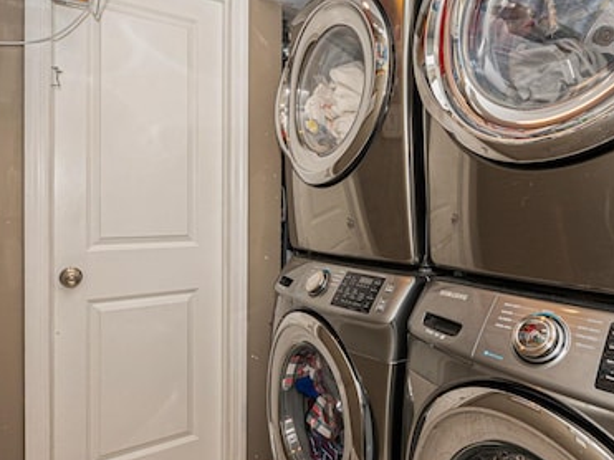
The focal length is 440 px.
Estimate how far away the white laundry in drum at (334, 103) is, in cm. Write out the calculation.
Edges: (359, 61), (309, 136)
True size: about 29.7 cm
Apparent size = sqrt((359 - 309)^2 + (136 - 61)^2) = 90 px
Depth = focal length * true size / apparent size = 440 * 29.7 / 90 = 145.2 cm
